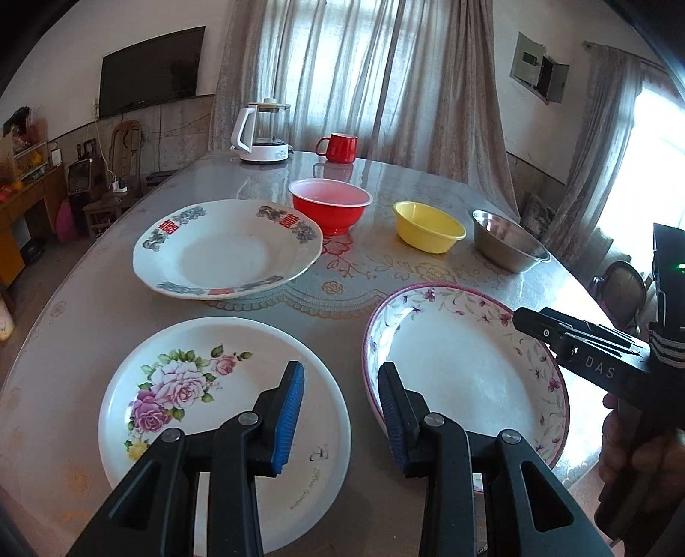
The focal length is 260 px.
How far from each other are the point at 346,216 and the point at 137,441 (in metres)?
0.315

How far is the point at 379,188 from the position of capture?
0.562m

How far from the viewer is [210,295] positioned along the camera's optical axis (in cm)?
17.6

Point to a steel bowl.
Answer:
[510,242]

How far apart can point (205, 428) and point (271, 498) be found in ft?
0.194

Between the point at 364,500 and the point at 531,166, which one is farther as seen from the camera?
the point at 531,166

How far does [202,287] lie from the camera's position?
22.1 cm

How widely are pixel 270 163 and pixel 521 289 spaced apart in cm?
63.7

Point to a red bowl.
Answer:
(330,208)

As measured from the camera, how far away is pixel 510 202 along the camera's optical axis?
1746 millimetres

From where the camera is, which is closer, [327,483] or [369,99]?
[327,483]

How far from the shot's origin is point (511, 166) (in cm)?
197.5

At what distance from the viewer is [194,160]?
0.593 metres

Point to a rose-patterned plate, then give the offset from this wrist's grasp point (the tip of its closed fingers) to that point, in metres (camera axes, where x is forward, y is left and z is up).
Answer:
[214, 411], offset (0.013, 0.080, -0.037)

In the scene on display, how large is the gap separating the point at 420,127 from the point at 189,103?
5.634 ft

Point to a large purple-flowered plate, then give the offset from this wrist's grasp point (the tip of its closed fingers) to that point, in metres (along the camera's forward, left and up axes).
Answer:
(467, 364), offset (0.082, -0.114, -0.024)

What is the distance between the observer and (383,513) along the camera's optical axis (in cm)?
11.8

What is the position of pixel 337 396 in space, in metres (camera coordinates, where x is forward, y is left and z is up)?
(0.146, 0.002, -0.057)

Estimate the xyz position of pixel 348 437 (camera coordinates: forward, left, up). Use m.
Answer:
(0.128, -0.004, -0.074)

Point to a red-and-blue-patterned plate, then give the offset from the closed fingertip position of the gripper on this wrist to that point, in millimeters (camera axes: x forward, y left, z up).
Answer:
(227, 249), offset (146, 128, 92)

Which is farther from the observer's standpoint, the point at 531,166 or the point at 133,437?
the point at 531,166

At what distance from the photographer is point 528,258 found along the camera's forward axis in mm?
332

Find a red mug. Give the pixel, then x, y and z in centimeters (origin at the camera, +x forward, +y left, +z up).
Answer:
[338,148], at (67.3, 0.5, 43.6)
